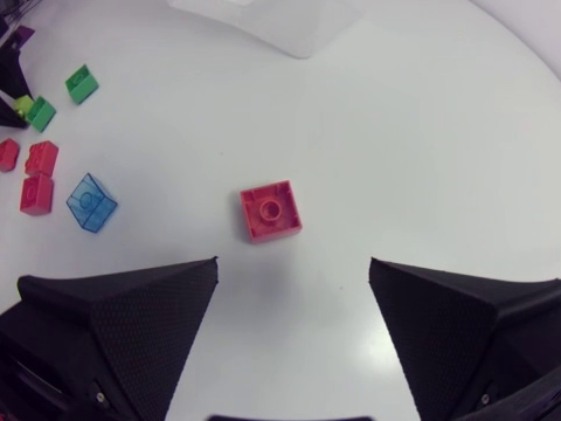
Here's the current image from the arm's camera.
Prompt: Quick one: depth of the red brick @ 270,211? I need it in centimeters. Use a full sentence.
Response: The distance from the camera to the red brick @ 270,211 is 16.8 cm.

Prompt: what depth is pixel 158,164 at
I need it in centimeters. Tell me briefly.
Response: Looking through the camera, pixel 158,164 is about 19.2 cm away.

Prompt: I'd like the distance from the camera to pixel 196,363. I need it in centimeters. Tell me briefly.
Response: Along the camera's viewing axis, pixel 196,363 is 15.5 cm out.

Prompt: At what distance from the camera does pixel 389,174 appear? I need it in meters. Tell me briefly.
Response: The camera sees pixel 389,174 at a depth of 0.193 m.

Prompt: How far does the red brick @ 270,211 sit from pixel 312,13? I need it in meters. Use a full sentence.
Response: In the real scene, pixel 312,13 and the red brick @ 270,211 are separated by 0.245 m, point to point.

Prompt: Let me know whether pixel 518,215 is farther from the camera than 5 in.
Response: yep

